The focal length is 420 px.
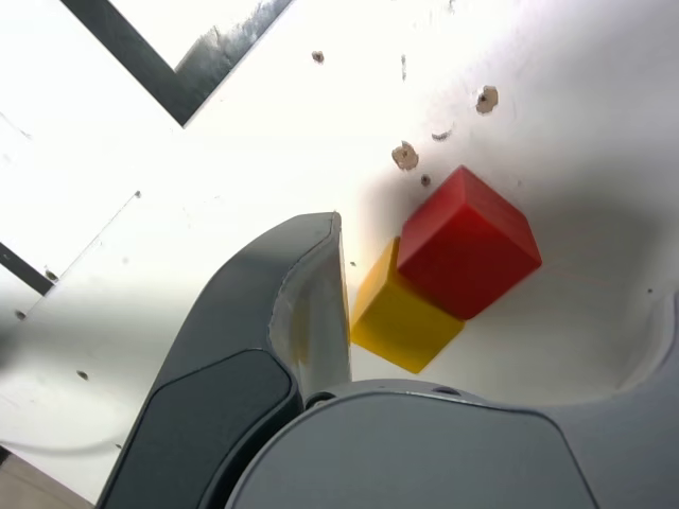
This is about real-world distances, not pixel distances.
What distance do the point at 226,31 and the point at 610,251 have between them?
195 millimetres

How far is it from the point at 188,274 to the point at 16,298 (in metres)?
0.156

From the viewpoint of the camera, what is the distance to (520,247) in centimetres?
15.3

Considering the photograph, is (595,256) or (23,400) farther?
(23,400)

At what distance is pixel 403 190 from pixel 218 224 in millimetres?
103

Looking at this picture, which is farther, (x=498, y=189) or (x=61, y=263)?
(x=61, y=263)

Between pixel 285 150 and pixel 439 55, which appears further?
pixel 285 150

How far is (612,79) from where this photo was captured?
0.152 metres

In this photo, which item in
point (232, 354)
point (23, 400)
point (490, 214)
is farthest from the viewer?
point (23, 400)

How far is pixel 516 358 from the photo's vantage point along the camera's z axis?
0.762 ft

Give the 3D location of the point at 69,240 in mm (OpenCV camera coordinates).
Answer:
(-168, -9, 258)

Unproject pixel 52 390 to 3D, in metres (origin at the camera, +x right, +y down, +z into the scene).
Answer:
(-0.253, 0.121, 0.365)

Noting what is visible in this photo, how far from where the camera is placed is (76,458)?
1.410 ft

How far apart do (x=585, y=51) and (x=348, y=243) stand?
127mm

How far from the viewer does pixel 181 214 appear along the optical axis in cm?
22.9

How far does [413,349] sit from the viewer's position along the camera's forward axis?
191mm

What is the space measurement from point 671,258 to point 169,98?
240 millimetres

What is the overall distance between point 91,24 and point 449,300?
19.8 cm

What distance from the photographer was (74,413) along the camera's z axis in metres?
0.378

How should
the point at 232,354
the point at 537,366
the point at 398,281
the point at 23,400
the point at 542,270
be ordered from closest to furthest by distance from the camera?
the point at 232,354 → the point at 398,281 → the point at 542,270 → the point at 537,366 → the point at 23,400

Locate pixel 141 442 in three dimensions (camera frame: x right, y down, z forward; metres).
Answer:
(-0.030, 0.029, 0.064)

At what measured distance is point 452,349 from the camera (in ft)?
0.783

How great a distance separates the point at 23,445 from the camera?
440 millimetres
